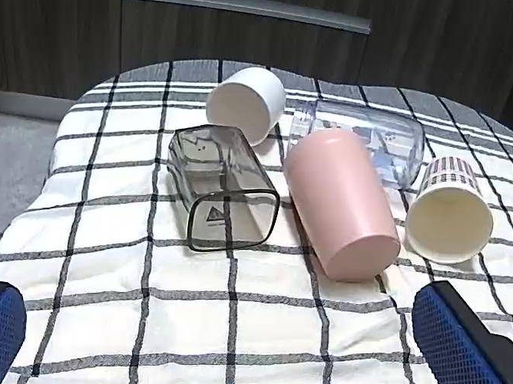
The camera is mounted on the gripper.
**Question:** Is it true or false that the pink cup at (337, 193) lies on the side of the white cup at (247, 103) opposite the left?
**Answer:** true

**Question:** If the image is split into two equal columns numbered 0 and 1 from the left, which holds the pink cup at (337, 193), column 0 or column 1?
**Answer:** column 1

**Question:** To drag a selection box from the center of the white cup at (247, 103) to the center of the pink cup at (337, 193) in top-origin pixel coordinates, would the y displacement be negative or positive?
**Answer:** positive

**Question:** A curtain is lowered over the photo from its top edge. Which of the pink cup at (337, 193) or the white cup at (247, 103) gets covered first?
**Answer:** the white cup

